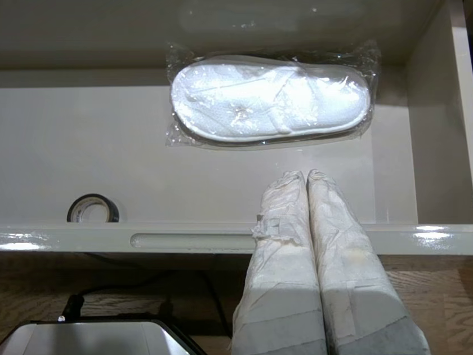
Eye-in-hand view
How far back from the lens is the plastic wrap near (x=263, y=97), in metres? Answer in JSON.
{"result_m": 0.501}
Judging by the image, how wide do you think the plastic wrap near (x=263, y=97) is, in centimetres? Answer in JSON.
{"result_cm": 13.6}
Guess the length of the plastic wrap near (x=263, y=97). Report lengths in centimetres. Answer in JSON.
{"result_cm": 28.5}
